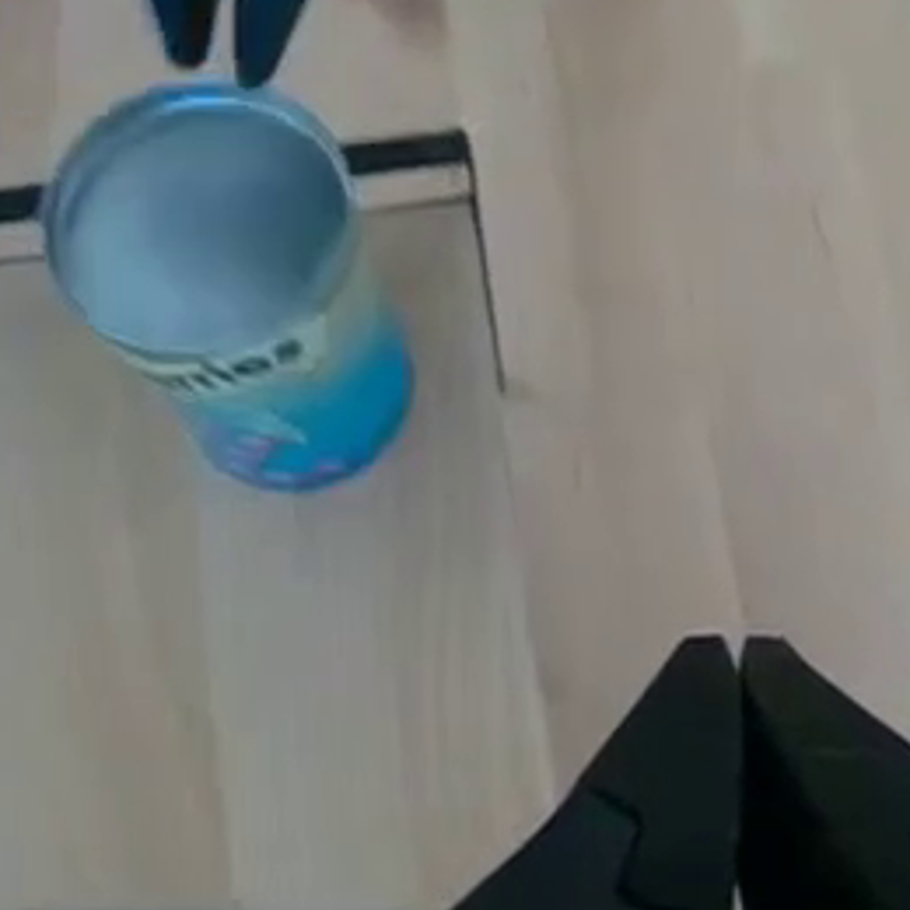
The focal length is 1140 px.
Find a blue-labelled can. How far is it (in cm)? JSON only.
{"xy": [204, 239], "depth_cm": 25.3}
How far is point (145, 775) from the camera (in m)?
0.307
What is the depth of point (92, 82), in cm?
54.1
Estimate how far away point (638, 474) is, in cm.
49.1
